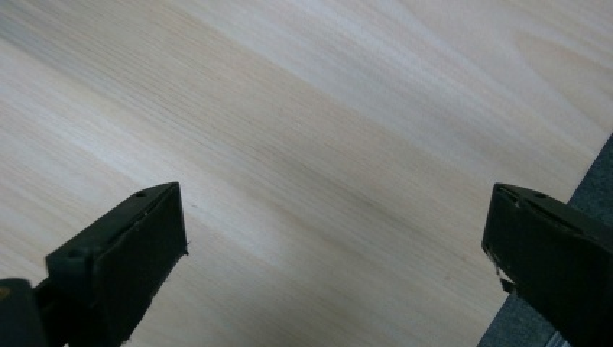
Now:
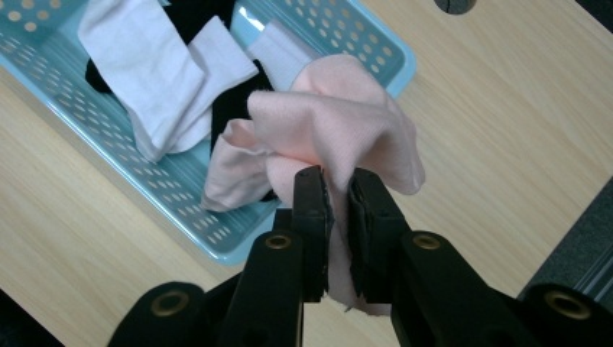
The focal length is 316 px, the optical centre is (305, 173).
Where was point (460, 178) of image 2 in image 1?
out of view
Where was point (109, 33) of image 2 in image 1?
out of view
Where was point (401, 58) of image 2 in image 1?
out of view
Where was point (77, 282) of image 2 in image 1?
out of view
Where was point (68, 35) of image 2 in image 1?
out of view
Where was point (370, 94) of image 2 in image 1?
out of view
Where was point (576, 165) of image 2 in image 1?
out of view
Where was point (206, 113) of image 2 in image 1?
out of view
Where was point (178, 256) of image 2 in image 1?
out of view
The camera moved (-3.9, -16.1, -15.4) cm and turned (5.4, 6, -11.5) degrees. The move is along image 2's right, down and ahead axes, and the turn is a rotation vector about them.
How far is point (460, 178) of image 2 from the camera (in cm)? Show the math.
Match in image 1: out of view, so can't triangulate
Estimated depth ≈ 31.6 cm
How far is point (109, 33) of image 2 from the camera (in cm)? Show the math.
Match in image 1: out of view, so can't triangulate
Estimated depth ≈ 29.7 cm
